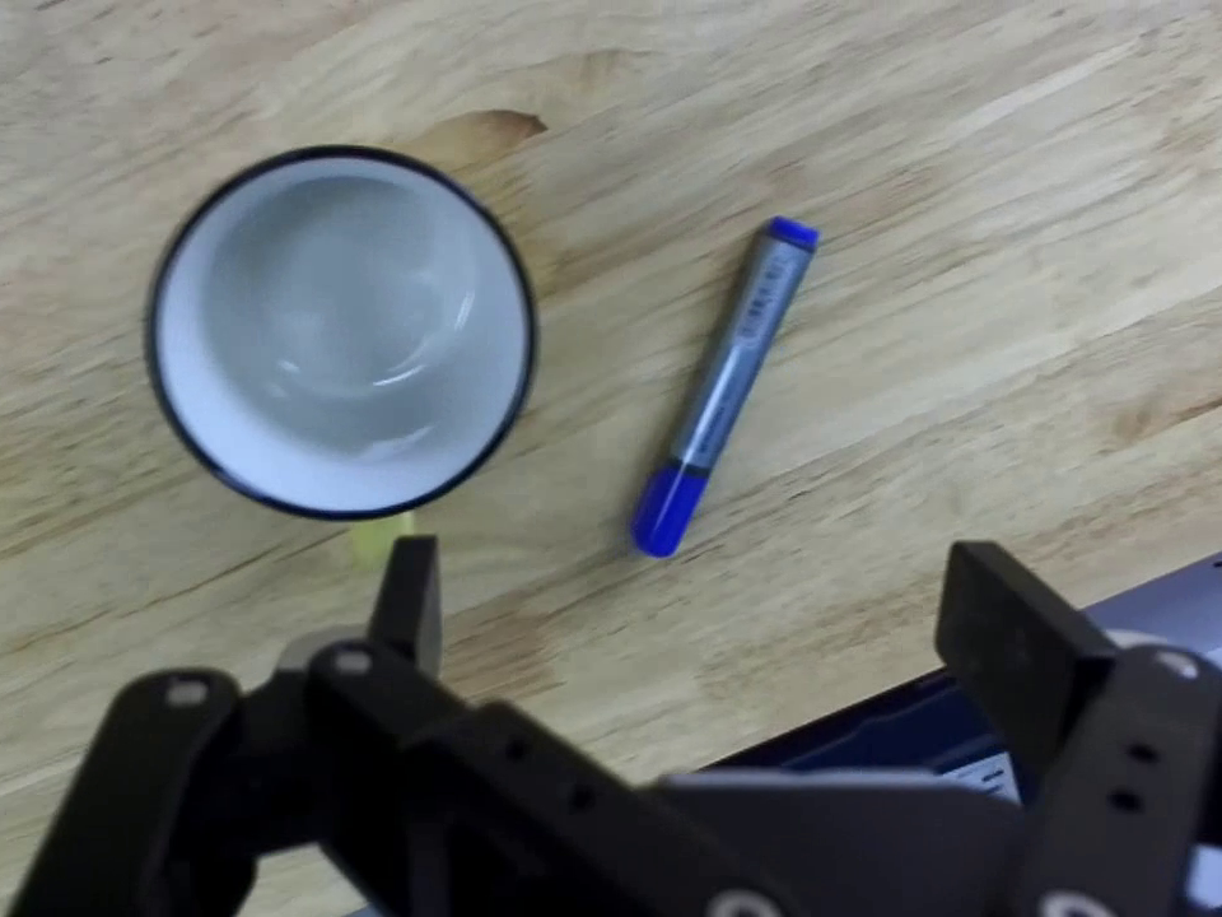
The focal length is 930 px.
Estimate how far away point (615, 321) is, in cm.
33.0
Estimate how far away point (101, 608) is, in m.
0.349
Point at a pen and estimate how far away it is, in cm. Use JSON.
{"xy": [730, 371], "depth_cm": 32.5}
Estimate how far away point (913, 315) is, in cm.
34.4
